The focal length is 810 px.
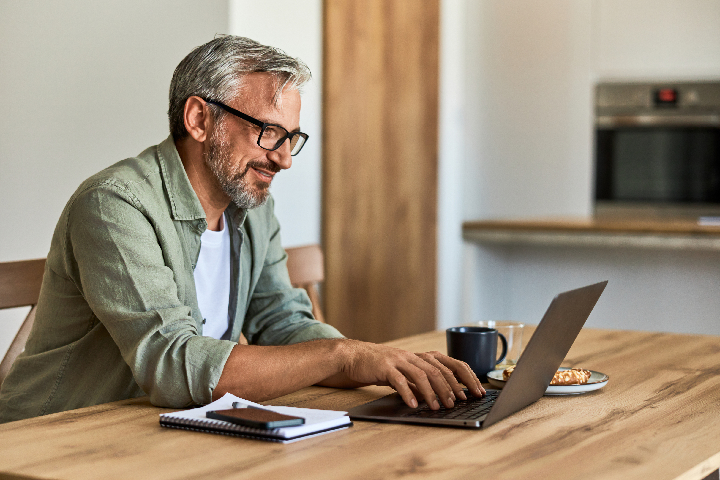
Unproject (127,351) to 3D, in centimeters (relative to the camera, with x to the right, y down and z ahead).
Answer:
(-32, 16, 113)

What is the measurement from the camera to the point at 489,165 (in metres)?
3.84

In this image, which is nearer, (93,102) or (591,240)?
(93,102)

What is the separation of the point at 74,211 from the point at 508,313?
9.14 feet

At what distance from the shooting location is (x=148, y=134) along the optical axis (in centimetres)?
258

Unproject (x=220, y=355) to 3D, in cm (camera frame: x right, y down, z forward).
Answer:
(-19, 15, 109)

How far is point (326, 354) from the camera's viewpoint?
1123 millimetres

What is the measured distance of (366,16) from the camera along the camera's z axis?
11.2 feet

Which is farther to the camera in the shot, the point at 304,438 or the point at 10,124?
the point at 10,124

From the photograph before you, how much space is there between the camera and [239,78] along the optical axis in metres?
1.36

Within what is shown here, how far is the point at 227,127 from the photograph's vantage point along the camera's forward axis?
4.52 feet

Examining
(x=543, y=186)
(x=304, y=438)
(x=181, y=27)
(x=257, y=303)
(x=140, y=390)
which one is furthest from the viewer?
(x=543, y=186)

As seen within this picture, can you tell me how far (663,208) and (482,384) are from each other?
2789mm

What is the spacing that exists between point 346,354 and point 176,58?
181 centimetres

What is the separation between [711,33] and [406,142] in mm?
1382

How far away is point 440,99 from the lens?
355 cm

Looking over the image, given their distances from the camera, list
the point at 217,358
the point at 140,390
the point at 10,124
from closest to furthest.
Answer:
the point at 217,358 → the point at 140,390 → the point at 10,124

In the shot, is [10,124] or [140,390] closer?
[140,390]

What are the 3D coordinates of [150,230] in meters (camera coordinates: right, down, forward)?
(-0.31, -0.01, 1.22)

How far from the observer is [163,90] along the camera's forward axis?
2.61 meters

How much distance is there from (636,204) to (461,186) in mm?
812

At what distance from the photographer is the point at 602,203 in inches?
149

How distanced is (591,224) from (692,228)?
375 millimetres
